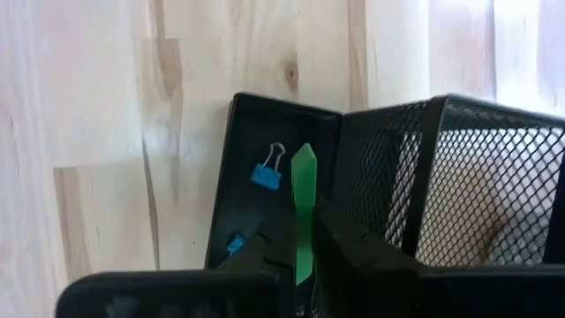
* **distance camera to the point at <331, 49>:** 7 inches
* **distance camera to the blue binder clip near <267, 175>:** 6 inches
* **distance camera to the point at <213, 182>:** 6 inches
